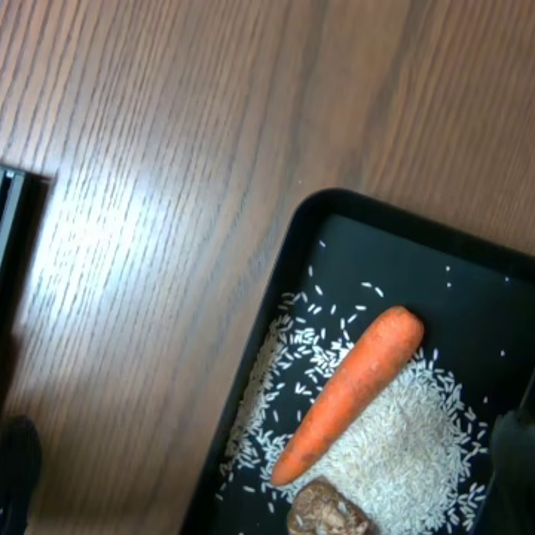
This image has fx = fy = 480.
Q1. How big is the sideways gap from the hand to the carrot at <345, 394>, and which way in mm? Return JSON. Use signs: + is right.
A1. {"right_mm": 47}

